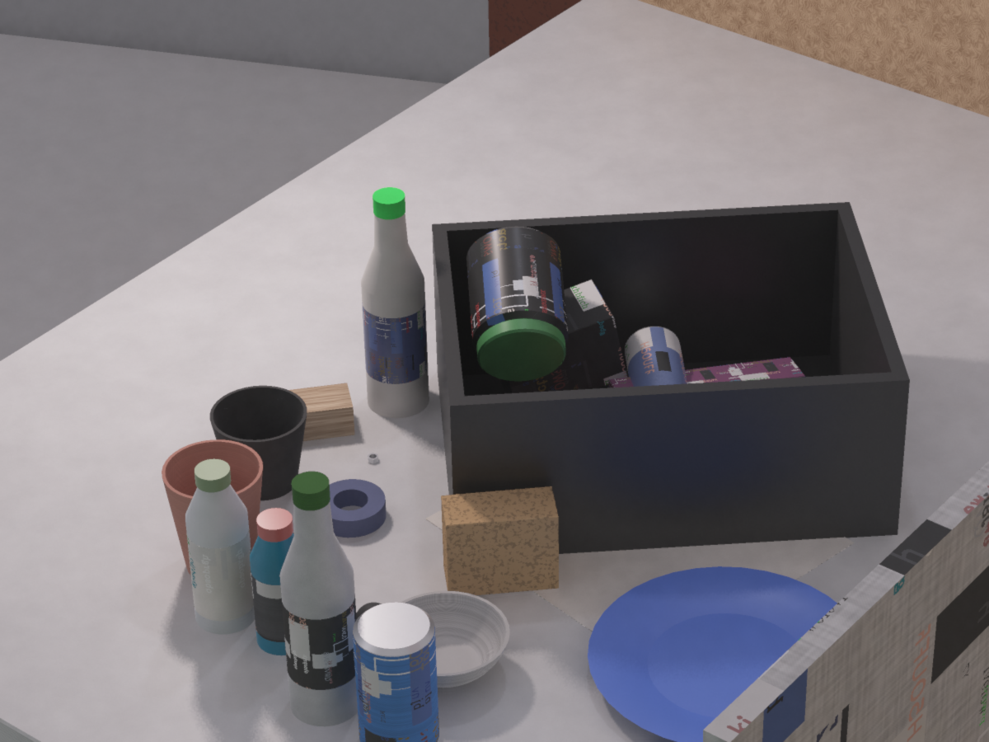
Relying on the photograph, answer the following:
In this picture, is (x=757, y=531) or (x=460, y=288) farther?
(x=460, y=288)

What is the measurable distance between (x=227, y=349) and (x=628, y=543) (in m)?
0.510

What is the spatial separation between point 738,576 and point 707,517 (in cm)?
6.9

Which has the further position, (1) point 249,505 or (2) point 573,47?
(2) point 573,47

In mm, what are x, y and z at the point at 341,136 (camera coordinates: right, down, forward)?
(-266, -408, 4890)

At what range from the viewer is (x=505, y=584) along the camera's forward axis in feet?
8.096

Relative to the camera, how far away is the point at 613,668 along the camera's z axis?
7.772 ft

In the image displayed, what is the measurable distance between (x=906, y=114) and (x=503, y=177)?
0.472 m

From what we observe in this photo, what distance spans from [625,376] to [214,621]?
482 mm

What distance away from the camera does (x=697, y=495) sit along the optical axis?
2.491m

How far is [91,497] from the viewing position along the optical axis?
2.602 metres

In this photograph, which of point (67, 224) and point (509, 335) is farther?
point (67, 224)

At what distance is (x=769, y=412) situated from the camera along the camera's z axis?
244.5 cm

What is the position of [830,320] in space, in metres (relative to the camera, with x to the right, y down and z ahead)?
(0.328, -0.050, 2.743)

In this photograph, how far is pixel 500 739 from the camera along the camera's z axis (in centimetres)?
231.7

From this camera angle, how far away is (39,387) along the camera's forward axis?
2751 mm

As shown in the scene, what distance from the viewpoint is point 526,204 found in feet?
9.901
